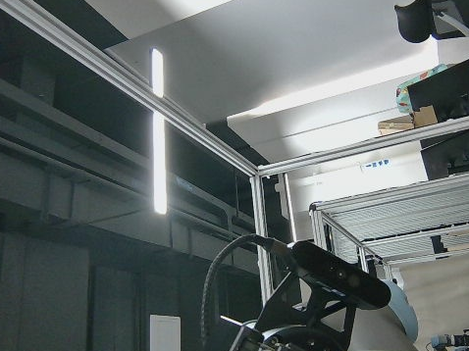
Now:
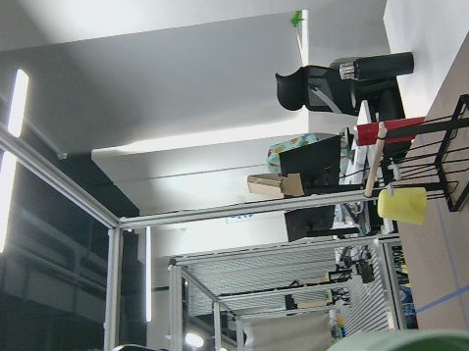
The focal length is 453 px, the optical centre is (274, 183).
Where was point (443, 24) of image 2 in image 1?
out of view
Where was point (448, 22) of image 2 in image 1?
out of view
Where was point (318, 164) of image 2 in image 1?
[453, 92]
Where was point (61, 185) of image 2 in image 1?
[203, 139]
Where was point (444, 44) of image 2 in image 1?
out of view
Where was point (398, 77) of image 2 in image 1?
out of view
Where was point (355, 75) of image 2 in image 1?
out of view
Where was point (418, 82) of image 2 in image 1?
out of view
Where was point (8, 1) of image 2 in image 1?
out of view
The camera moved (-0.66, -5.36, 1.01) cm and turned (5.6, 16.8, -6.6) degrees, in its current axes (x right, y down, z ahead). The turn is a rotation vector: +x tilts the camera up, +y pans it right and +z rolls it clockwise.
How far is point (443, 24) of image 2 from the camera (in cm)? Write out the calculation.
Match in image 1: out of view, so can't triangulate
Depth ~ 115.5 cm
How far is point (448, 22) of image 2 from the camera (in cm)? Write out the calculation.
Match in image 1: out of view, so can't triangulate
Depth ~ 112.5 cm
